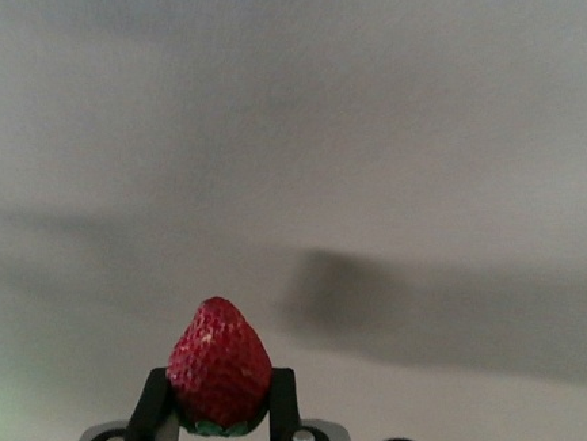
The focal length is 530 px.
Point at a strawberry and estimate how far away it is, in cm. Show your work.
Location: (218, 372)
Edge pixels: (195, 422), (246, 320)
Apparent size = √((246 - 195)² + (422 - 320)²) = 114 px
True size ≈ 3.1 cm
Depth = focal length · true size / apparent size = 530 · 3.1 / 114 = 14.4 cm
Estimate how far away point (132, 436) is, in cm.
11.9
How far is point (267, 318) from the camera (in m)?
0.20
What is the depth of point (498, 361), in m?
0.17
